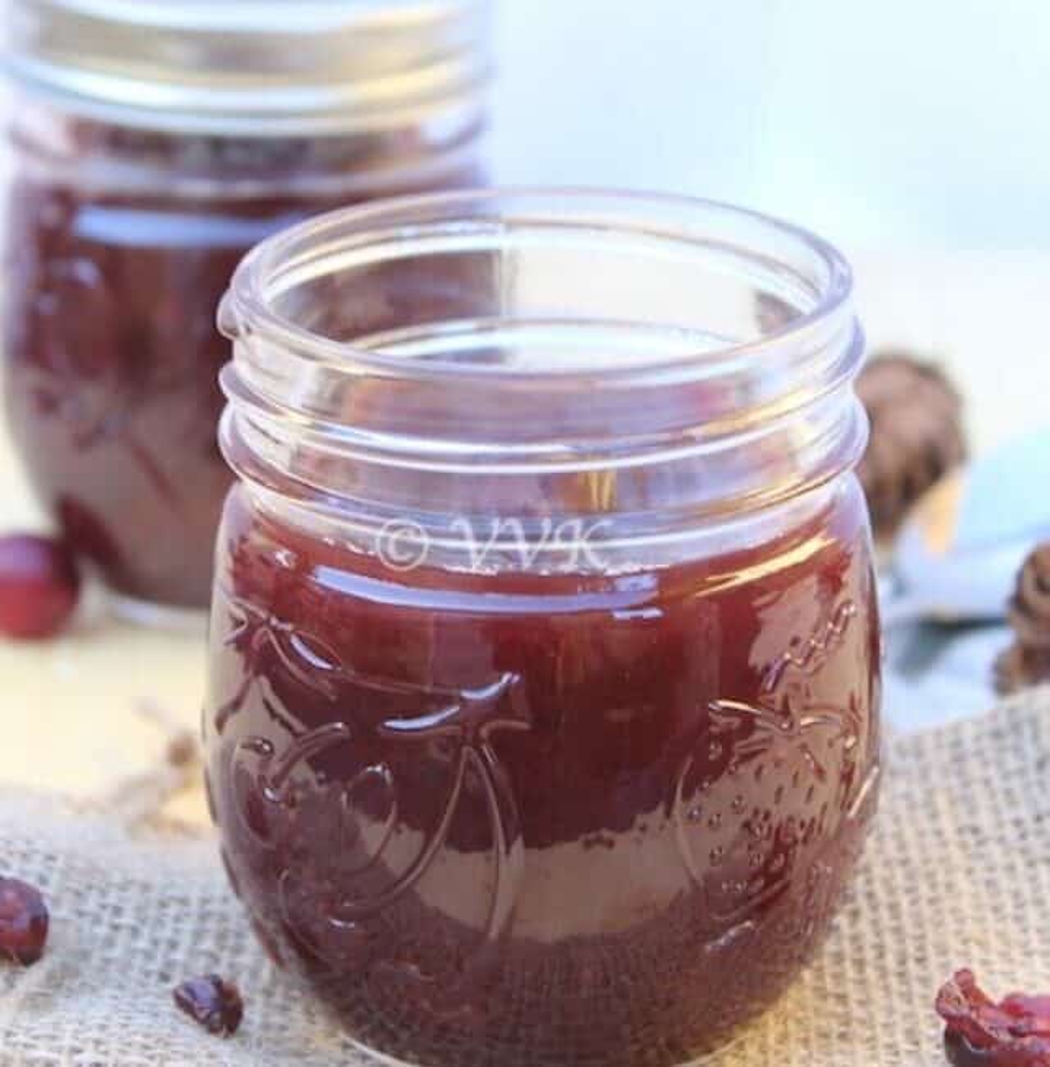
Input: Grasp planning: width of the dark red jam seen at (545, 785)? A rough figure will do.
Output: The dark red jam seen at (545, 785) is roughly 72 millimetres across.
Input: I'd like the distance from the camera to the pine cone seen at (906, 434). A rough figure will do.
Output: Along the camera's viewing axis, the pine cone seen at (906, 434) is 553 millimetres out.
Input: What depth does the camera see the dark red jam seen at (545, 785) at? A rough figure will do.
Output: The range from the camera to the dark red jam seen at (545, 785) is 354 millimetres.
